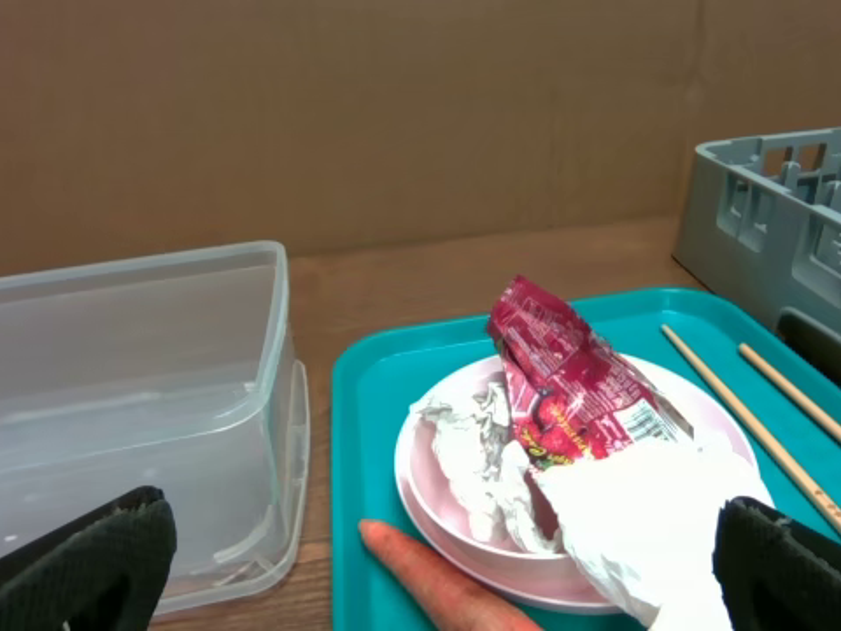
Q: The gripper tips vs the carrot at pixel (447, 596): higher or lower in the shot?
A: higher
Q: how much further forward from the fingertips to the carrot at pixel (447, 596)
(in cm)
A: approximately 8.8 cm
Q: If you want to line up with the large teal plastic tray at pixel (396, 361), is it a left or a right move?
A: left
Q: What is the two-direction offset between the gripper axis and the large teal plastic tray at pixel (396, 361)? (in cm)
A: 3.7 cm left and 14.4 cm down
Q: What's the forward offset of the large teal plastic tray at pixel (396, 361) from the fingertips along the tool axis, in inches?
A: approximately 11.6 in
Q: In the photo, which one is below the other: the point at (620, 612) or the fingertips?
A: the point at (620, 612)
